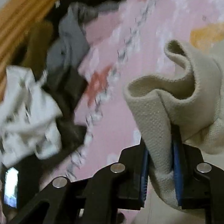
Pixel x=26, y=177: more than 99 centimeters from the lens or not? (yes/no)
no
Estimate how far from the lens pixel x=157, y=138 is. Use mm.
approximately 102 millimeters
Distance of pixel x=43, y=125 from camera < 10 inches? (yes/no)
no
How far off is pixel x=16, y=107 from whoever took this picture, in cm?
approximately 64.6 centimeters
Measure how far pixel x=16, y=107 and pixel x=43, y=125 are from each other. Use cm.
approximately 19.4 centimeters
